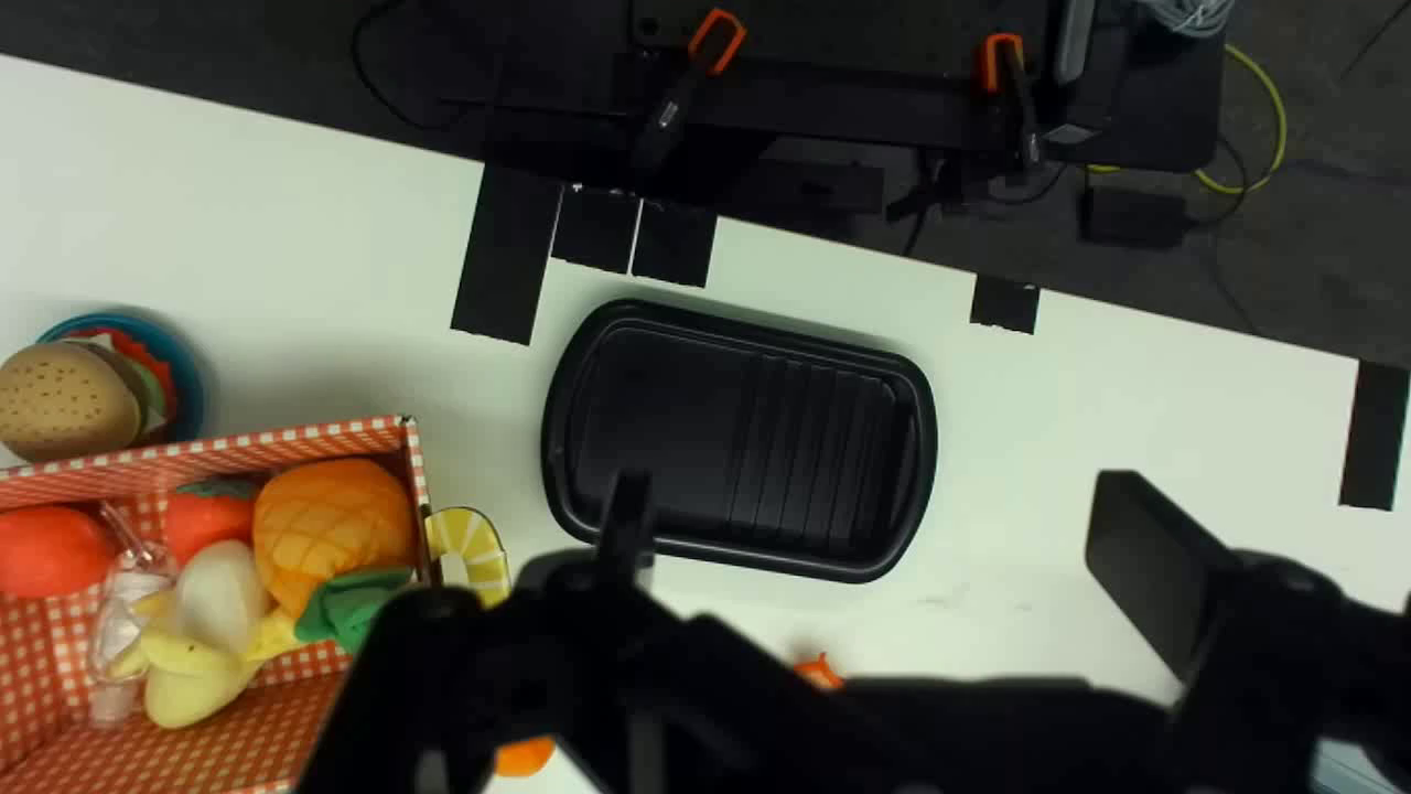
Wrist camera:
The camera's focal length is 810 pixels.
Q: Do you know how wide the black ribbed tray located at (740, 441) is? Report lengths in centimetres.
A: About 15.7 cm.
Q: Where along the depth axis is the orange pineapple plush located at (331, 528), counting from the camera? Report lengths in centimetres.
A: About 40.4 cm.
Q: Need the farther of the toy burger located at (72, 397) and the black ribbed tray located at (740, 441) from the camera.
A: The black ribbed tray.
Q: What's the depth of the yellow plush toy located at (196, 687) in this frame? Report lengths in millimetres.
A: About 423 mm.
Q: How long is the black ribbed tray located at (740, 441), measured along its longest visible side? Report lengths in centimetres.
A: About 25.9 cm.
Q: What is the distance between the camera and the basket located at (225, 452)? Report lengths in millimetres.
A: About 394 mm.
